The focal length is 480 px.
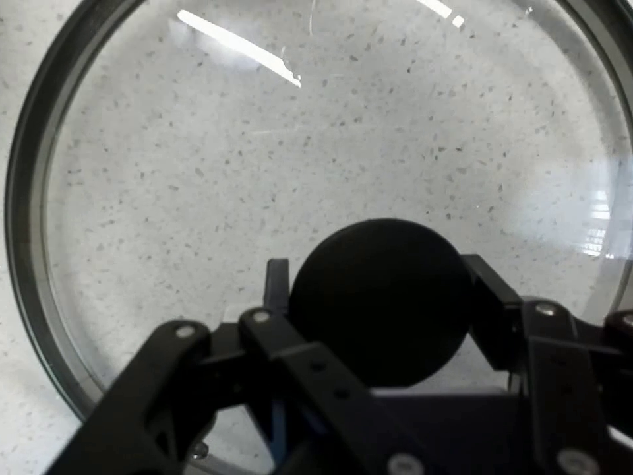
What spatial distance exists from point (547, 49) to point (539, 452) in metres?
0.19

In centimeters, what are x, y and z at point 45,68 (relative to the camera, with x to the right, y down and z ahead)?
(-10.4, -6.4, 17.7)

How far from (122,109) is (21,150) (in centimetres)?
4.4

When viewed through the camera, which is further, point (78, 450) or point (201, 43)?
point (201, 43)

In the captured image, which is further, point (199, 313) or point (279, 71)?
point (199, 313)

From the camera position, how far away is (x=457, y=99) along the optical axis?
0.22 metres

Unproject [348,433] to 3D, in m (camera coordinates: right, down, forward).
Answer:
(0.005, 0.030, 0.076)

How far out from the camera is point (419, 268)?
0.494 ft

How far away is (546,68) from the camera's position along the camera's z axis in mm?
217

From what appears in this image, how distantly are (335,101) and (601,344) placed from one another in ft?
0.46

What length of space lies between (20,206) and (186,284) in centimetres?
7.9

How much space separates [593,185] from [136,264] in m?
0.22

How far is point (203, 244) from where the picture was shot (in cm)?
22.4

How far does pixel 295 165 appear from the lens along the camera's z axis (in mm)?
218

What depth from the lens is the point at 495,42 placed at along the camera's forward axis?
21.1cm

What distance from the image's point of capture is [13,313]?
0.23 metres

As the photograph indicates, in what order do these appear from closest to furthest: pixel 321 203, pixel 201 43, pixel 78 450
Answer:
1. pixel 78 450
2. pixel 201 43
3. pixel 321 203

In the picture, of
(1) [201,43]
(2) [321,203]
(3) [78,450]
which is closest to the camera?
(3) [78,450]

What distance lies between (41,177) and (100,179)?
2.5 cm

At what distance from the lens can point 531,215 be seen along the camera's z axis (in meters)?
0.23

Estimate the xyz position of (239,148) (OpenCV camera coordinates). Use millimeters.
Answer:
(-35, -40, 214)

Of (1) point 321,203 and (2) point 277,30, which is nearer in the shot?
(2) point 277,30

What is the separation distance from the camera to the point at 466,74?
21.4 cm
